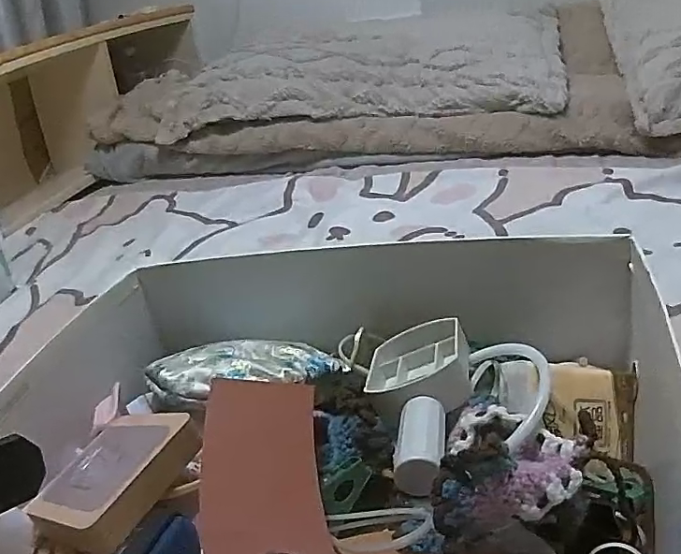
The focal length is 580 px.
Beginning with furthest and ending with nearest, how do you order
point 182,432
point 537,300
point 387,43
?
1. point 387,43
2. point 537,300
3. point 182,432

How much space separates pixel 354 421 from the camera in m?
0.247

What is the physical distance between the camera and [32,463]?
0.144m

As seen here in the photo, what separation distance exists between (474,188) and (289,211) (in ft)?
0.746

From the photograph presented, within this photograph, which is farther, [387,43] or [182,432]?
[387,43]

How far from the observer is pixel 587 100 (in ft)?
2.529

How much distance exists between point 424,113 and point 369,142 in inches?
3.63

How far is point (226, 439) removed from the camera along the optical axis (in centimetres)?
21.8

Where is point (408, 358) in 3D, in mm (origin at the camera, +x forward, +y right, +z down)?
(282, 33, 40)

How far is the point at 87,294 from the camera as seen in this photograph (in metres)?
0.619

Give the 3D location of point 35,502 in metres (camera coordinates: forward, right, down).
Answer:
(0.217, -0.140, 0.093)

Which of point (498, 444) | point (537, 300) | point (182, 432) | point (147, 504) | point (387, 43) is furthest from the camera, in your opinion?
point (387, 43)

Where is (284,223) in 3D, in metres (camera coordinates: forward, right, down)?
(0.691, -0.068, -0.065)

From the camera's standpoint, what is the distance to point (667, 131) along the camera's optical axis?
2.299 ft

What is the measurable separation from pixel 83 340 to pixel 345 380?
0.161 metres

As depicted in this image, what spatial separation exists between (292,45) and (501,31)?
1.194ft

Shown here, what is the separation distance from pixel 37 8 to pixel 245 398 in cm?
137.9

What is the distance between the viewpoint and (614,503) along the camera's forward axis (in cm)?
18.0

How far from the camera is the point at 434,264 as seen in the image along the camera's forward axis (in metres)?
0.303

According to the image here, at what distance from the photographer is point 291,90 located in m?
0.890

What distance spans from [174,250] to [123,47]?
930mm

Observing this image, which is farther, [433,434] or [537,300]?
[537,300]

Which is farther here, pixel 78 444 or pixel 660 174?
pixel 660 174
